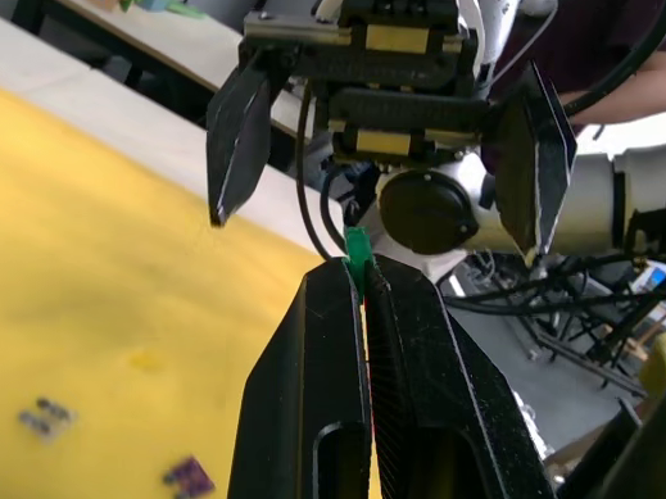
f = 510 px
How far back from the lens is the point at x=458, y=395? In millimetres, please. 62
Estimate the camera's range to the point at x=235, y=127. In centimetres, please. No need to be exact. 14
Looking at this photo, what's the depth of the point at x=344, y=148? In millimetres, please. 176
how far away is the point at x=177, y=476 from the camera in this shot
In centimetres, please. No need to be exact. 22
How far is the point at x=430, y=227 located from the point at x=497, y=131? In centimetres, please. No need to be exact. 12
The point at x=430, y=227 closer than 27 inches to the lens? yes
